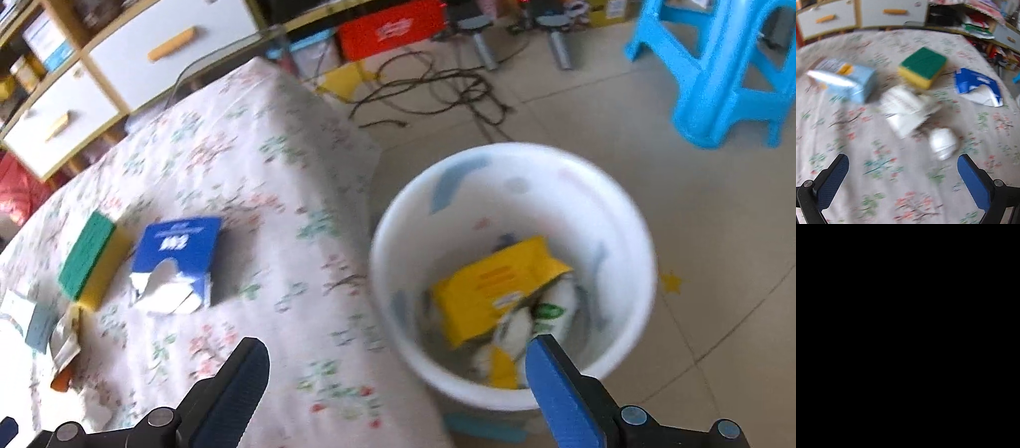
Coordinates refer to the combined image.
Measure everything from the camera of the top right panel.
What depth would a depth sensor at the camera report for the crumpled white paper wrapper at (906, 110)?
16 centimetres

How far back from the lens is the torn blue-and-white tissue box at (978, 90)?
23 centimetres

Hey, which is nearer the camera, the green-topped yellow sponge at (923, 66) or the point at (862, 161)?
the point at (862, 161)

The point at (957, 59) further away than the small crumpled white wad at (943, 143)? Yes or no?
yes

